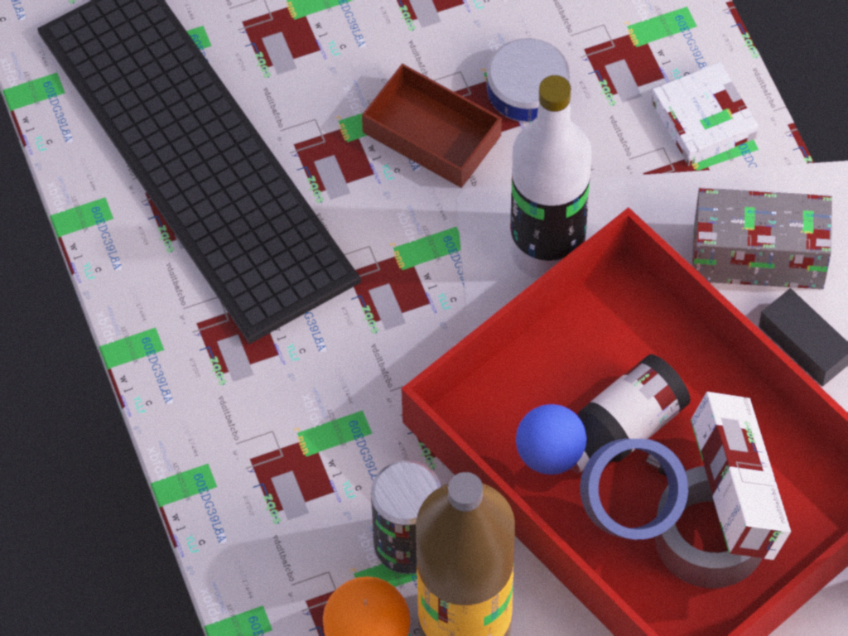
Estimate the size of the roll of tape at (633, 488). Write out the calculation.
Actual size ≈ 10.0 cm
Edges: (580, 488), (687, 488)
Apparent size = 687 − 580 = 107 px
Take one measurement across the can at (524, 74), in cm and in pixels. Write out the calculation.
Actual size ≈ 8.9 cm
Edges: (495, 107), (552, 44)
Apparent size = √((552 − 495)² + (107 − 44)²) = 85 px
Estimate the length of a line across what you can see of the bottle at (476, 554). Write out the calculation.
Actual size ≈ 8.6 cm
Edges: (416, 554), (513, 554)
Apparent size = 513 − 416 = 97 px
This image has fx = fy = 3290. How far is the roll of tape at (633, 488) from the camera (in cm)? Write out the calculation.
Distance from the camera = focal length × actual size / apparent size = 3290 × 10.0 / 107 = 307.5 cm
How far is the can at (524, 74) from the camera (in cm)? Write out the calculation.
Distance from the camera = focal length × actual size / apparent size = 3290 × 8.9 / 85 = 344.5 cm
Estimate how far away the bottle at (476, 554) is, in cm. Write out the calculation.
Distance from the camera = focal length × actual size / apparent size = 3290 × 8.6 / 97 = 291.7 cm
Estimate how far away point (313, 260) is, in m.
3.290
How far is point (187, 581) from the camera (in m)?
3.148
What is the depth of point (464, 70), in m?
3.414
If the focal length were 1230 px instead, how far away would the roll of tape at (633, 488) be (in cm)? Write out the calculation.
Distance from the camera = focal length × actual size / apparent size = 1230 × 10.0 / 107 = 115.0 cm
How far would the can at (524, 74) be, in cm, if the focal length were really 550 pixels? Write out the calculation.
Distance from the camera = focal length × actual size / apparent size = 550 × 8.9 / 85 = 57.6 cm
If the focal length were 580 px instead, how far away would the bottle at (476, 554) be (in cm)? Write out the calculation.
Distance from the camera = focal length × actual size / apparent size = 580 × 8.6 / 97 = 51.4 cm
